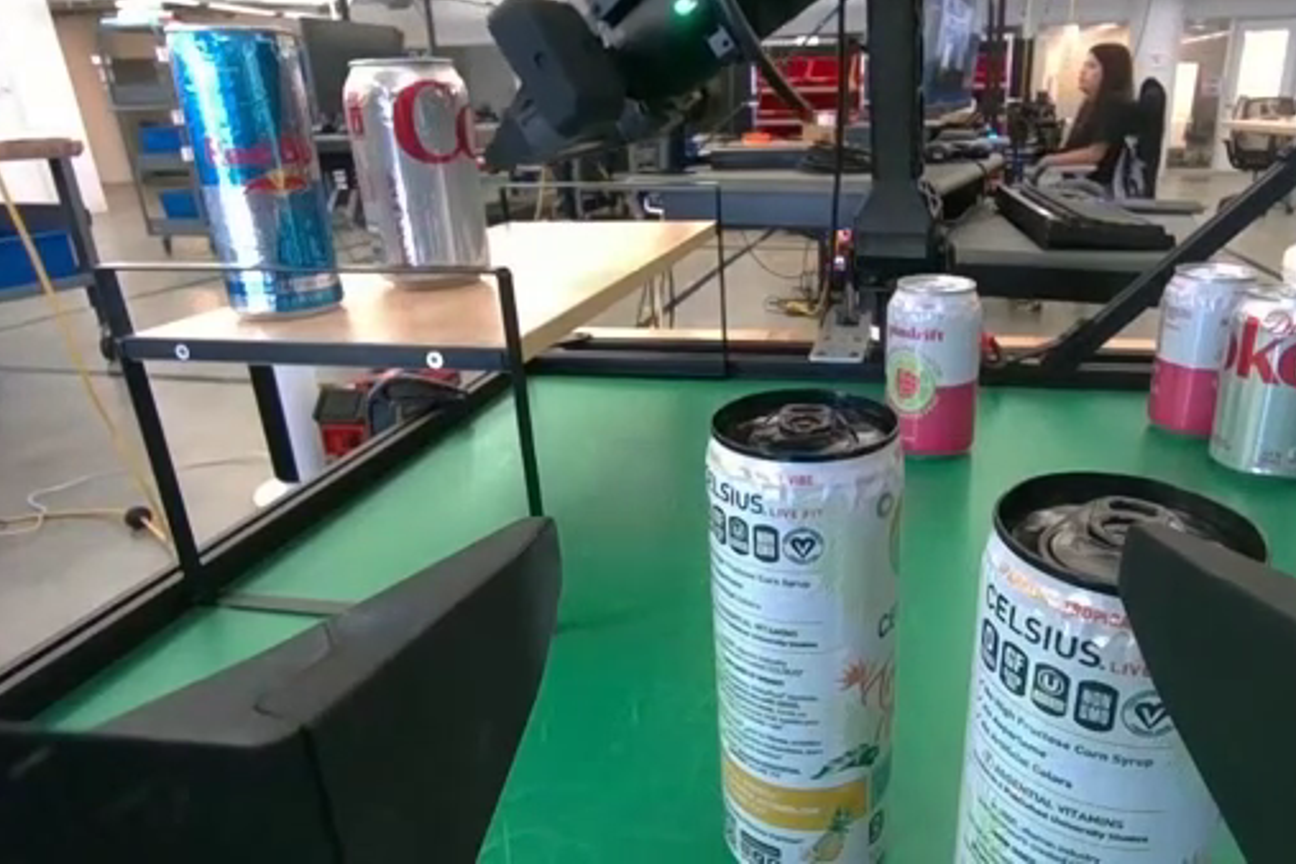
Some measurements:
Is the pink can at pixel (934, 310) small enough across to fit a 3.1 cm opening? Nope
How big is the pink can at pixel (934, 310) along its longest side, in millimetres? That's around 122 mm.
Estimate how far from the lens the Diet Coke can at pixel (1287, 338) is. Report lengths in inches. 20.3 in from the camera.
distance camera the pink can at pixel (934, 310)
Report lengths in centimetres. 54.7 cm.
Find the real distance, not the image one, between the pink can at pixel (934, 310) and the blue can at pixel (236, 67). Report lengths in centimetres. They're about 40.0 cm apart.
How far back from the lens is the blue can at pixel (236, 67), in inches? Estimated at 14.3 in.
